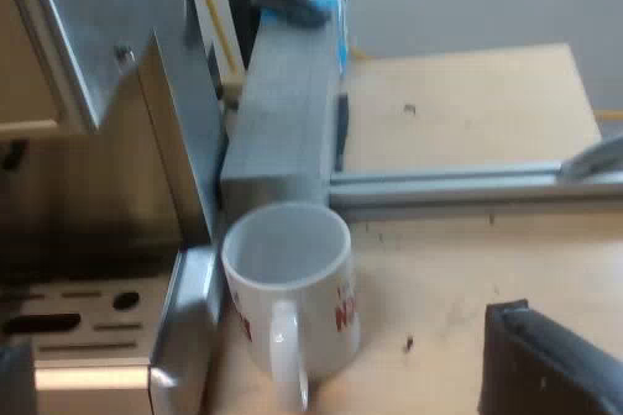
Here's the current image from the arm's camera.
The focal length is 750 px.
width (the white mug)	73 millimeters
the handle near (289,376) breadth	18 millimeters
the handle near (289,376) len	65 millimeters
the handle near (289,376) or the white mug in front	the handle
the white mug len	118 millimeters
